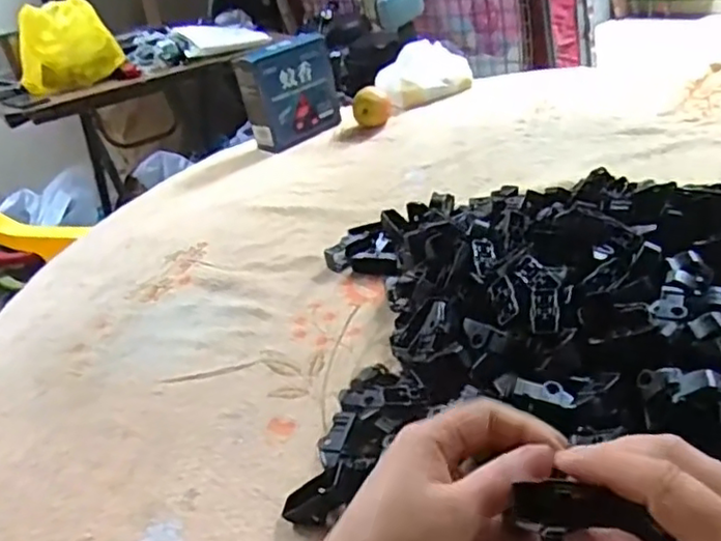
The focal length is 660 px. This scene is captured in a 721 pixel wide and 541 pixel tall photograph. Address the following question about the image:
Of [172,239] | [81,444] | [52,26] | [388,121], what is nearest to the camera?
[81,444]

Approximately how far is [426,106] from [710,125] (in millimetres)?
447

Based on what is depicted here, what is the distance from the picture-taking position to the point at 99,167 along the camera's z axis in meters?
2.716

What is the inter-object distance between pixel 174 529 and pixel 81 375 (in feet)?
0.717

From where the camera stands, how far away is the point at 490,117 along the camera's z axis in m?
1.051

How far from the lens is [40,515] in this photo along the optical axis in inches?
18.13

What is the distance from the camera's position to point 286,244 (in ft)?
2.452

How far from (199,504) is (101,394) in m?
0.170

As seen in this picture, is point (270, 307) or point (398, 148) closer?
point (270, 307)

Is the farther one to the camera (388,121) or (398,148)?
(388,121)

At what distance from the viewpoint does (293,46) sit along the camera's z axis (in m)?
1.027

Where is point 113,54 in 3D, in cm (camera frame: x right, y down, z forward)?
(-79.7, -69.9, 218.6)

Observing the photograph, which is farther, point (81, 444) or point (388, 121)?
point (388, 121)

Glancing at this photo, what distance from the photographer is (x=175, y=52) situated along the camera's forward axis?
222.7cm

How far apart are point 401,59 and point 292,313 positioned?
2.137 ft

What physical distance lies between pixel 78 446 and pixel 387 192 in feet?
1.545

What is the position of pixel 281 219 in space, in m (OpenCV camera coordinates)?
(-0.095, -0.062, 0.810)

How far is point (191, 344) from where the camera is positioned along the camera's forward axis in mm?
606

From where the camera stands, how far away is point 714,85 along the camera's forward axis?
98.2 cm

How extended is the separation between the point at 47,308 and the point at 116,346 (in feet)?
0.519

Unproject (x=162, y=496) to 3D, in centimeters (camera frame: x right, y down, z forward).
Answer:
(-13.3, 15.2, 45.4)

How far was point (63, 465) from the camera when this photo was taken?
0.500 meters

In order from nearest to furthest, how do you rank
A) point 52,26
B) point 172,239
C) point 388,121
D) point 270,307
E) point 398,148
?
point 270,307
point 172,239
point 398,148
point 388,121
point 52,26
